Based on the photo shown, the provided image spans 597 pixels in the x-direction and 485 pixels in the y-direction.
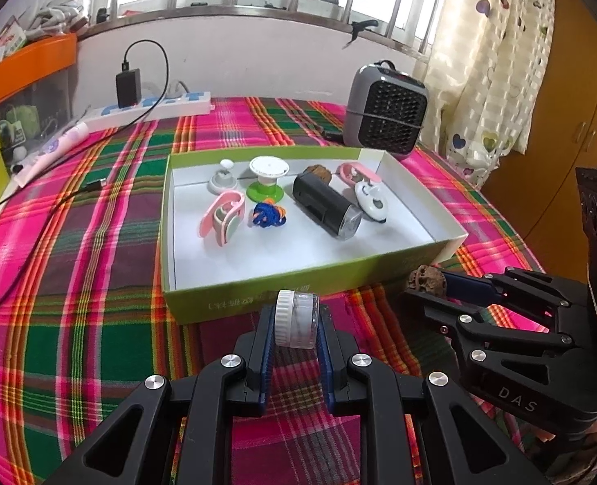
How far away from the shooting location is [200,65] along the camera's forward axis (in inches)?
16.93

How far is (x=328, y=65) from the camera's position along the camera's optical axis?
51.8cm

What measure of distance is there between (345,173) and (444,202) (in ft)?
0.50

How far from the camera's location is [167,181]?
0.571 feet

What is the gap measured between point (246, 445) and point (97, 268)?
0.16 m

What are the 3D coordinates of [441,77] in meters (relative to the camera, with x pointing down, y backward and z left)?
(-0.487, -0.533, -0.419)

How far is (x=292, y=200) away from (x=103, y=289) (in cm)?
17.5

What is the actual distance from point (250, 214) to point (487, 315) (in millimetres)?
234

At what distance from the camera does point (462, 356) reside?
87mm

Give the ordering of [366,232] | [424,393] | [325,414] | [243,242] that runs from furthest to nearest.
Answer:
1. [366,232]
2. [243,242]
3. [325,414]
4. [424,393]

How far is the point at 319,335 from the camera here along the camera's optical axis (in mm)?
98

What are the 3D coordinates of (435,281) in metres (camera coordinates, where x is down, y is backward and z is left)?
(0.024, -0.140, -0.086)

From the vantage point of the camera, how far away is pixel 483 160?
656 mm

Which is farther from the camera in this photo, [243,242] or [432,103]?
[432,103]

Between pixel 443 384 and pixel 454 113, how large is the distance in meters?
0.83

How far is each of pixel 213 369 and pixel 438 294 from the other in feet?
0.45

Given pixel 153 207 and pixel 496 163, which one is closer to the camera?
pixel 153 207

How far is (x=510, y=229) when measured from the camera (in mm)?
304

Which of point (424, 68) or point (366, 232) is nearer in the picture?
point (366, 232)

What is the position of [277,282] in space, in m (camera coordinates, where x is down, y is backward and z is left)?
(0.021, -0.129, 0.011)

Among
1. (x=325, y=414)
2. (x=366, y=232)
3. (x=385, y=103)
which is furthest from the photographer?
(x=385, y=103)

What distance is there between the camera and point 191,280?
0.498 feet

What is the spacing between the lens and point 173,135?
294mm
